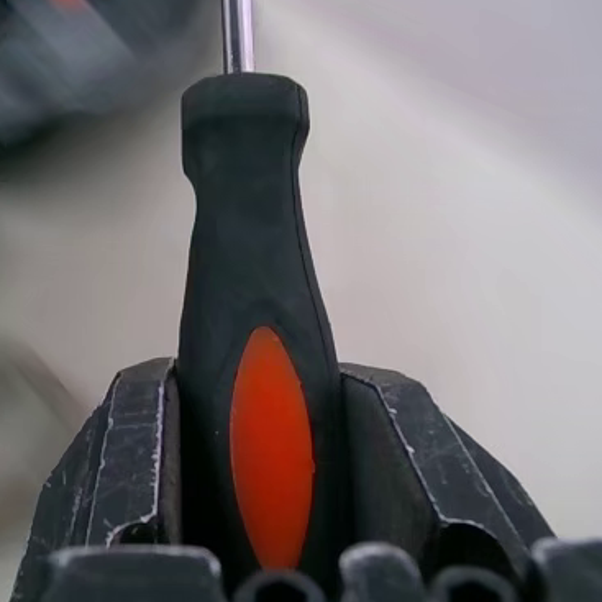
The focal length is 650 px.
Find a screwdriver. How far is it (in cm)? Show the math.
Location: (258, 374)
Edge pixels: (185, 286), (316, 277)
Size in the image = √((316 - 185)² + (286 - 277)²) = 131 px
True size ≈ 1.8 cm
Depth = focal length · true size / size in the image = 650 · 1.8 / 131 = 8.9 cm
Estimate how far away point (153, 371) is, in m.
0.092
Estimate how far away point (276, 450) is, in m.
0.080
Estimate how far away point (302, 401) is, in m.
0.083
